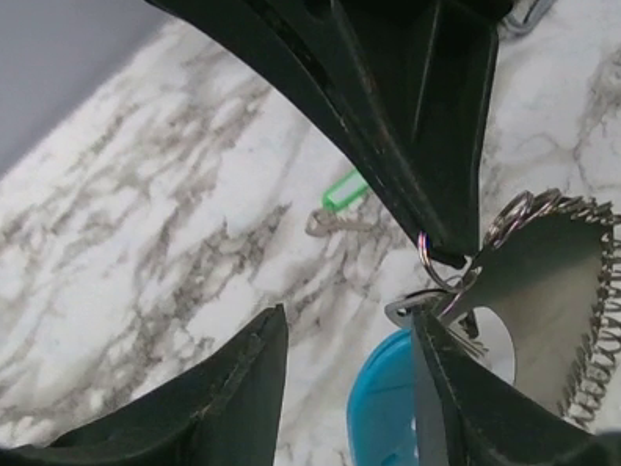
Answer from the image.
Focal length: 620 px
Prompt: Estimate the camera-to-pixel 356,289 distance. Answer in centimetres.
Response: 42.3 centimetres

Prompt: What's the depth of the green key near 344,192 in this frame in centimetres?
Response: 47.6 centimetres

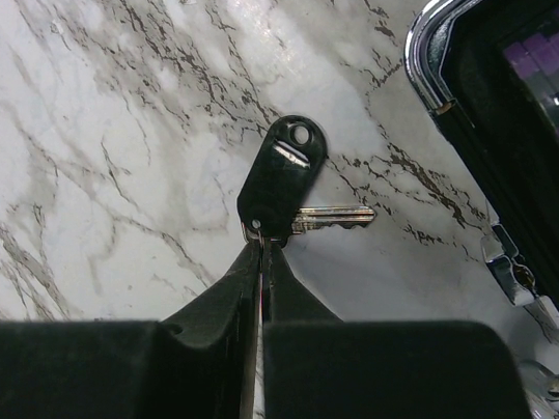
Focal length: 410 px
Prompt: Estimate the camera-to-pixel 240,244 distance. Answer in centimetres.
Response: 16.8 centimetres

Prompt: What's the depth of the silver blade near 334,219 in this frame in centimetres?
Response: 14.5 centimetres

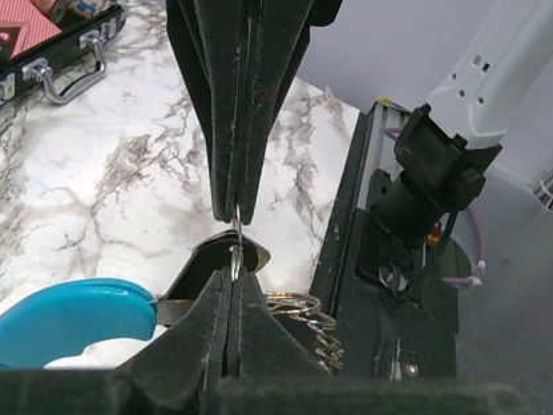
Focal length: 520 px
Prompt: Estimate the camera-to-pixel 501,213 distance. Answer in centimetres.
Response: 72.4 centimetres

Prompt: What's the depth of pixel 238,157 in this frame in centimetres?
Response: 14.7 centimetres

